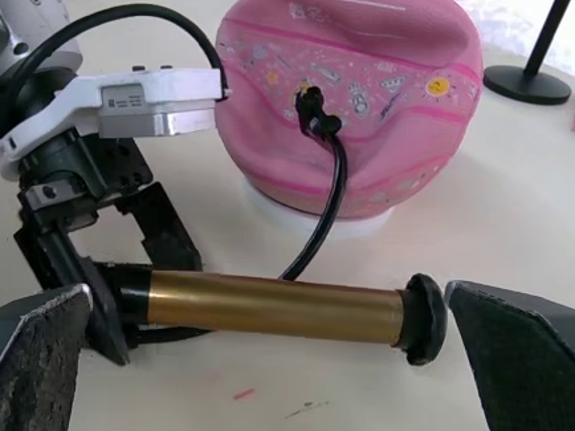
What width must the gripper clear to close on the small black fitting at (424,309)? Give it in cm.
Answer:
Roughly 2.2 centimeters.
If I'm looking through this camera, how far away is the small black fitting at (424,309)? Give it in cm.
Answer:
Roughly 26.8 centimeters.
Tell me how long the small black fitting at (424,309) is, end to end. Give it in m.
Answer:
Roughly 0.047 meters.
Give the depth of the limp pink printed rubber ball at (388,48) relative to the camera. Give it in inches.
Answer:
Roughly 13.0 inches.
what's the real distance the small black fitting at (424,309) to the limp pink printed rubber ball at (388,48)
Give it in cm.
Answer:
Roughly 17.3 centimeters.
